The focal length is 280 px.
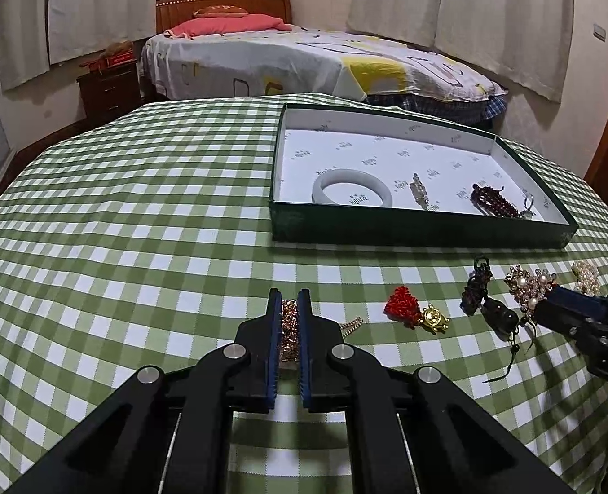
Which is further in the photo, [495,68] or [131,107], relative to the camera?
[131,107]

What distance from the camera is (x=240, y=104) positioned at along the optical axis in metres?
0.388

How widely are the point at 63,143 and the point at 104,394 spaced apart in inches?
17.72

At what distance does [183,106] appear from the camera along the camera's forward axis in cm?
39.6

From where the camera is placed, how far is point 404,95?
609 millimetres

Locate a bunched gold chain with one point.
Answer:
(288, 328)

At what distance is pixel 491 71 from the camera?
1.095m

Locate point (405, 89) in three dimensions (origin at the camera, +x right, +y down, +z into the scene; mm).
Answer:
(269, -401, 596)

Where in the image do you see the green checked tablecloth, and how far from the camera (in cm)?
[132,254], 17.6 cm

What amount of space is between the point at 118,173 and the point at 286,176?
19.2cm

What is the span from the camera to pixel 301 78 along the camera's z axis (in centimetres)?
56.0

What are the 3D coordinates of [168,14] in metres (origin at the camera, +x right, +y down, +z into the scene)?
(-1.075, -1.870, 1.430)

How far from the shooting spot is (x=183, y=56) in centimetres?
101.2

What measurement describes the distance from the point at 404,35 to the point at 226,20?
4.231ft

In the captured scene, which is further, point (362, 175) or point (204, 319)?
point (362, 175)

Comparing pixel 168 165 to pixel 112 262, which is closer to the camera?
pixel 112 262

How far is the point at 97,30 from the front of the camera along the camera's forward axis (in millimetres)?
1122

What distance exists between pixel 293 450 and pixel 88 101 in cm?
218.5

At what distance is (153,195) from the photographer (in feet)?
0.738
